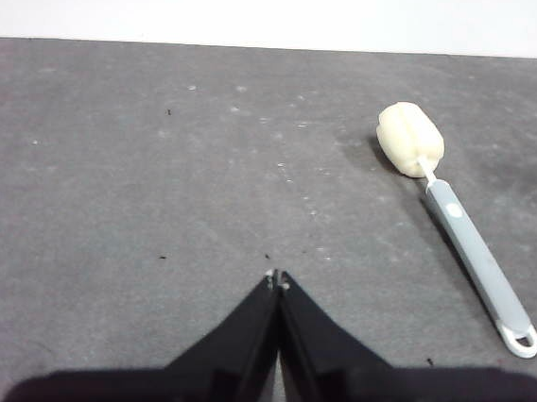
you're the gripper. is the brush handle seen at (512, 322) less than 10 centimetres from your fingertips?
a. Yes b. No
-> b.
